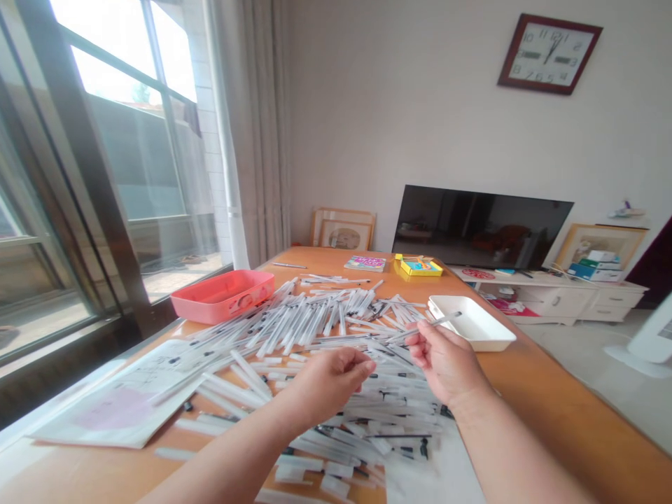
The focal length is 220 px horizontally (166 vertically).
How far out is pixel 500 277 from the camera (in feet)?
5.224

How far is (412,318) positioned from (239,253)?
1.071 m

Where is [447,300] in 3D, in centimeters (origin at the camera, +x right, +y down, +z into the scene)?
(31.4, 17.9, 57.6)

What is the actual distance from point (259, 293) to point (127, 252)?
0.557 m

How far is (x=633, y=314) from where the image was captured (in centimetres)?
176.5

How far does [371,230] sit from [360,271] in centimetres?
97.7

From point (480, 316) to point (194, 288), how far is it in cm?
71.4

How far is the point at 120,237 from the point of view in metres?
0.838

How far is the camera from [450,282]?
2.739ft

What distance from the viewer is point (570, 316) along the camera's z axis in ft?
5.437

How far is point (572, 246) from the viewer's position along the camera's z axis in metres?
1.815

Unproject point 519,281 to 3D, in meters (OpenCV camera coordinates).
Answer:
(1.486, 0.313, 1.573)

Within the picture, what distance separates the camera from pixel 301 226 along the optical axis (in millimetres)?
1927

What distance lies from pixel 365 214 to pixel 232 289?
4.295ft

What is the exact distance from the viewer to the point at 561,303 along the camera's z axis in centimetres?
159.6

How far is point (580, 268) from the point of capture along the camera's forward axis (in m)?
1.735

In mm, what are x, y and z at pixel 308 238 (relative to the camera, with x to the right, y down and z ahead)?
(-218, -150, 2031)
